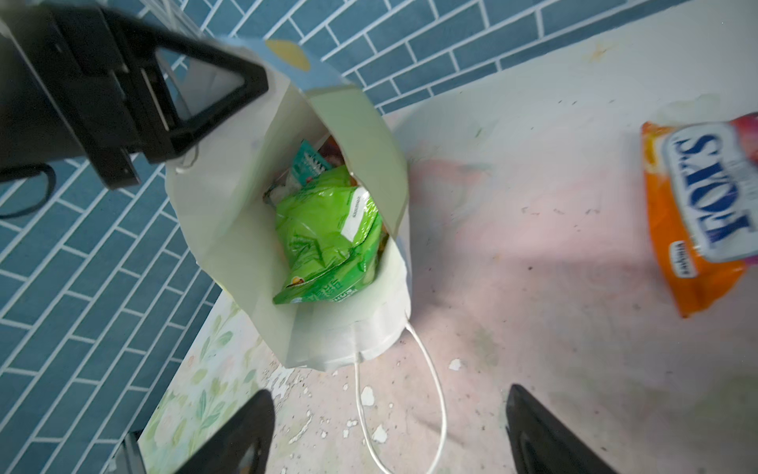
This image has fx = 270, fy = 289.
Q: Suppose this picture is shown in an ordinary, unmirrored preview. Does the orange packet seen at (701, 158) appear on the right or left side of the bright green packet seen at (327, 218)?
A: right
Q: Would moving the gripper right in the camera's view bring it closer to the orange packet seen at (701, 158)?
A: yes
